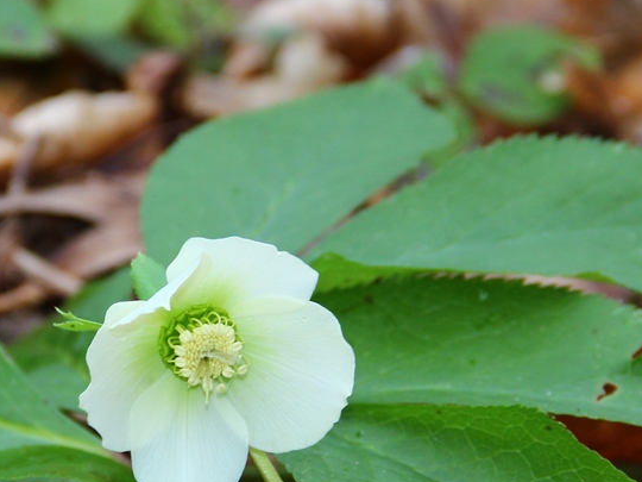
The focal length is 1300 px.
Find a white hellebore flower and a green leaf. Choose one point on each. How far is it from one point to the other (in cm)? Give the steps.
White hellebore flower: at (218, 371), depth ≈ 25.1 cm
Green leaf: at (543, 360), depth ≈ 27.3 cm
Difference in the image plane ≈ 6.9 cm
Depth difference = 27.3 - 25.1 = 2.2 cm
Straight-line distance = sqrt(difference in the image plane^2 + depth difference^2) = sqrt(6.9^2 + 2.2^2) = 7.2 cm
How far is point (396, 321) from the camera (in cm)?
28.6
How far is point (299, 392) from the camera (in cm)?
25.1
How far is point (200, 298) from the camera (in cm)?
25.2
